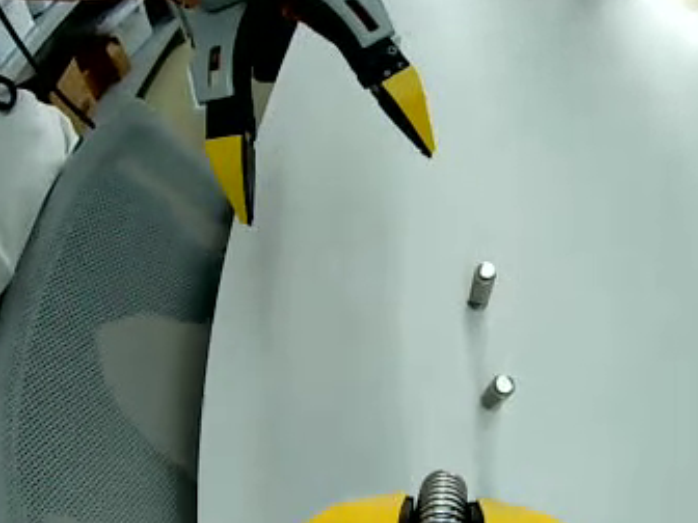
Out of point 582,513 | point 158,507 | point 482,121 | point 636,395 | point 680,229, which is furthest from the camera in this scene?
point 482,121

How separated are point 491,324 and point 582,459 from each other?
0.13m

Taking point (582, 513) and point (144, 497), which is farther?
point (144, 497)

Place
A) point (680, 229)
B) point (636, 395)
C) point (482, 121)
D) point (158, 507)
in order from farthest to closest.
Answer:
point (482, 121)
point (680, 229)
point (158, 507)
point (636, 395)

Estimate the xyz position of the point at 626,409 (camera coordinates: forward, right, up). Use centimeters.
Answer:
(27.2, 20.8, -11.4)

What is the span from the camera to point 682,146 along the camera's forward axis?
0.38 metres

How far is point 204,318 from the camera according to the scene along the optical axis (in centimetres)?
39.2

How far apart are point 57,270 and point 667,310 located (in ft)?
1.64

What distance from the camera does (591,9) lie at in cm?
52.5

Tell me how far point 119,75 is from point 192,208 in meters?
1.62

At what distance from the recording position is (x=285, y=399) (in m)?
0.32

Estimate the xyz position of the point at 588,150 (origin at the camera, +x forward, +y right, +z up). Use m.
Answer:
(0.392, 0.241, 0.119)

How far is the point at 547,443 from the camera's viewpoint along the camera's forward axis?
0.27 meters

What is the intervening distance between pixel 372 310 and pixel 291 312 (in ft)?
0.22

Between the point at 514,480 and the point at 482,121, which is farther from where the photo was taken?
the point at 482,121

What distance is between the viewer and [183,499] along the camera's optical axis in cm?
32.3

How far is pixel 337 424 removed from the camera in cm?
30.7

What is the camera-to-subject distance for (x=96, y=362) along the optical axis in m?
0.30

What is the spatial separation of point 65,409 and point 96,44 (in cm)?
173.1

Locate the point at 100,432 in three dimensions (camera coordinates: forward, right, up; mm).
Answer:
(287, -202, -127)

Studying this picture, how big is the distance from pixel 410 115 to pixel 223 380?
0.807 feet

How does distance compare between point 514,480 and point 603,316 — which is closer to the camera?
point 514,480

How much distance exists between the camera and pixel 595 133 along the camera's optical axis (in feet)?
1.32
